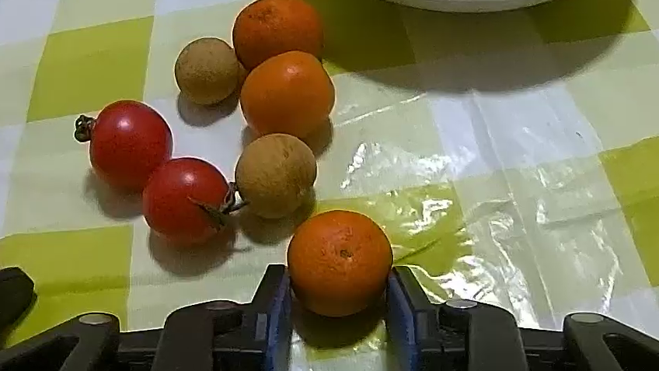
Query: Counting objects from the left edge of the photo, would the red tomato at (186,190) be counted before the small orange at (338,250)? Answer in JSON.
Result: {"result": "yes"}
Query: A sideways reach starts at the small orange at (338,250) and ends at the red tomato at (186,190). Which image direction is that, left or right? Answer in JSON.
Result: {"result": "left"}
